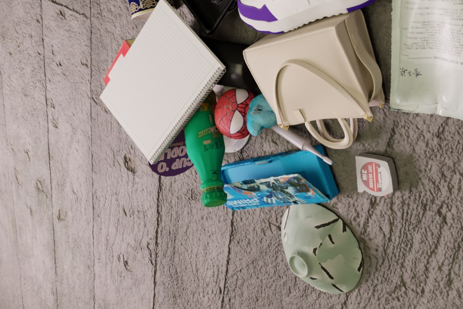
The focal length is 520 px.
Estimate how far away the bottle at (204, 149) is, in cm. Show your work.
Opposite edges: (202, 102), (222, 205)
True size ≈ 18.6 cm
Apparent size = √((222 - 202)² + (205 - 102)²) = 105 px
Distance from the camera = focal length · true size / apparent size = 520 · 18.6 / 105 = 92.1 cm
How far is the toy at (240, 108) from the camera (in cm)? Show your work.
Opposite edges: (214, 114), (274, 114)
True size ≈ 10.3 cm
Apparent size = 274 - 214 = 60 px
Distance from the camera = focal length · true size / apparent size = 520 · 10.3 / 60 = 89.3 cm
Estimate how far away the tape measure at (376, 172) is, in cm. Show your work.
Opposite edges: (376, 154), (376, 196)
True size ≈ 6.3 cm
Apparent size = 196 - 154 = 42 px
Distance from the camera = focal length · true size / apparent size = 520 · 6.3 / 42 = 78.0 cm
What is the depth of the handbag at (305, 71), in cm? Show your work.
Opposite edges: (301, 27), (339, 149)
True size ≈ 19.2 cm
Apparent size = √((339 - 301)² + (149 - 27)²) = 128 px
Distance from the camera = focal length · true size / apparent size = 520 · 19.2 / 128 = 78.0 cm
